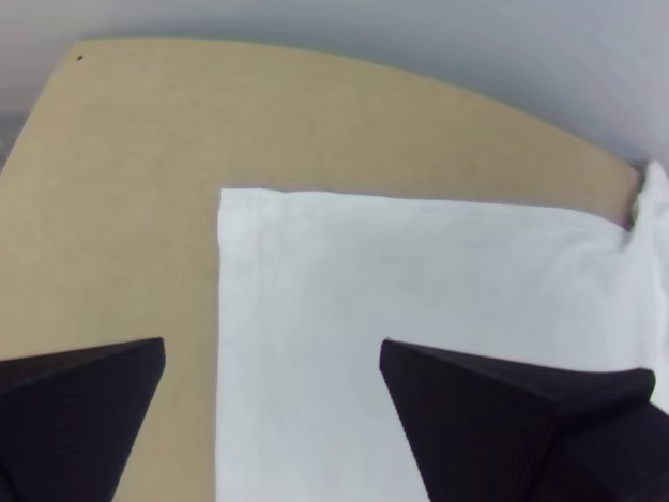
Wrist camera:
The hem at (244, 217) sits 237 millimeters from the camera.
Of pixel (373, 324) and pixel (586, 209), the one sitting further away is pixel (586, 209).
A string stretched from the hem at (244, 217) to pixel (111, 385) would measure 178 millimeters.
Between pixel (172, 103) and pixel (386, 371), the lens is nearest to pixel (386, 371).
